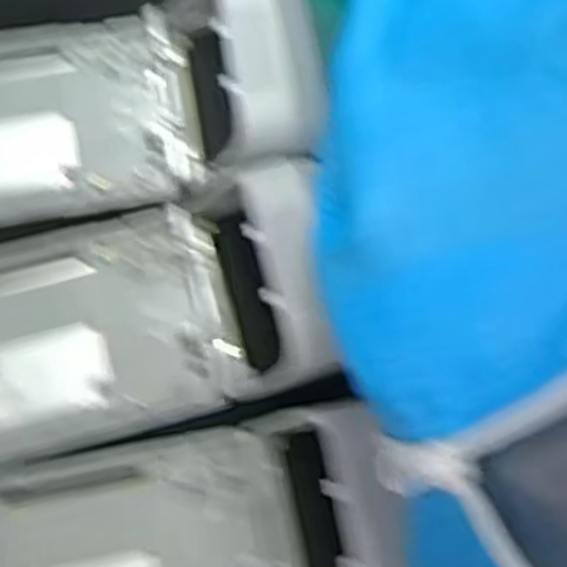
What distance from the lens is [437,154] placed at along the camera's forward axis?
0.238 metres

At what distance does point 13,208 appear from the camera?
359 mm

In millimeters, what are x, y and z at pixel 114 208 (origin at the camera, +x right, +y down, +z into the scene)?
(-71, -31, 360)

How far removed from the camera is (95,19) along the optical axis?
1.230ft

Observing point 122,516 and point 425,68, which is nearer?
point 425,68

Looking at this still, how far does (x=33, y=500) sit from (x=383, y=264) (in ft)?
0.578

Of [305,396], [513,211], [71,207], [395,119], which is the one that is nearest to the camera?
[513,211]

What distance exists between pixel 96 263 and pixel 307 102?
0.355 ft

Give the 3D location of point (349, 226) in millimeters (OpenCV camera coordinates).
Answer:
(19, -17, 256)

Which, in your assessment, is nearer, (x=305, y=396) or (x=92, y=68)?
(x=305, y=396)

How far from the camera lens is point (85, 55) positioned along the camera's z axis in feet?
1.229

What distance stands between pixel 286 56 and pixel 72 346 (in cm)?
14.4

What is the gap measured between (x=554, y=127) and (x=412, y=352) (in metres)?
0.066

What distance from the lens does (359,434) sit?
0.312 m

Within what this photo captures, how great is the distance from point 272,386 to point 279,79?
0.118 m

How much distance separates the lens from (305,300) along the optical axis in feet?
1.054

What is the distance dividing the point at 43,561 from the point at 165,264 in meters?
0.123

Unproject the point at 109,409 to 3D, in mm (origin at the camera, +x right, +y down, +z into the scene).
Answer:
(-69, 50, 345)

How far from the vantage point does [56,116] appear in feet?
1.214

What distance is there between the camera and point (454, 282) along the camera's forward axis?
0.223 m

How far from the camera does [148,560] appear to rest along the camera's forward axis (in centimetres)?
33.3

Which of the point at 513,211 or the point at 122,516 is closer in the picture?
the point at 513,211

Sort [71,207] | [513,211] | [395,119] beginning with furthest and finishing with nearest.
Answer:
[71,207], [395,119], [513,211]
